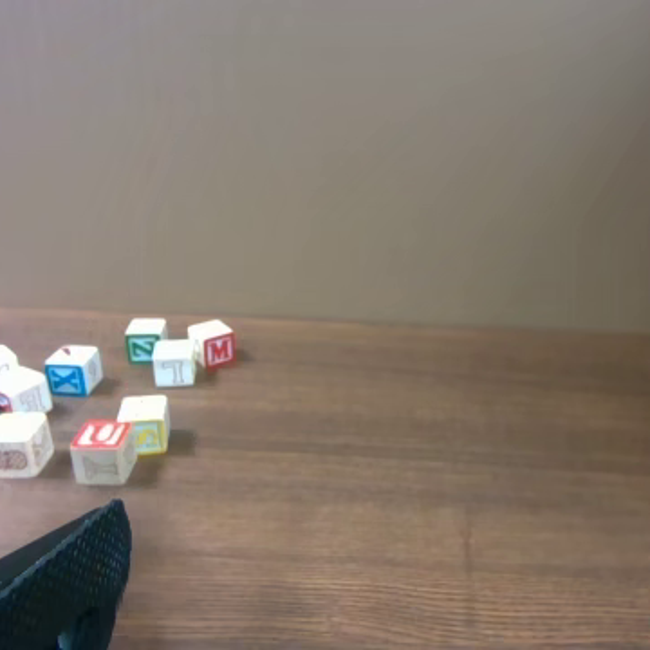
> Estimate depth: the pale wooden cube at (17,448). Give it in m. Tell me briefly.
0.369 m.
> Looking at the image, is the pale wooden cube at (17,448) situated on the gripper's left or right? Tell me briefly.
My answer: left.
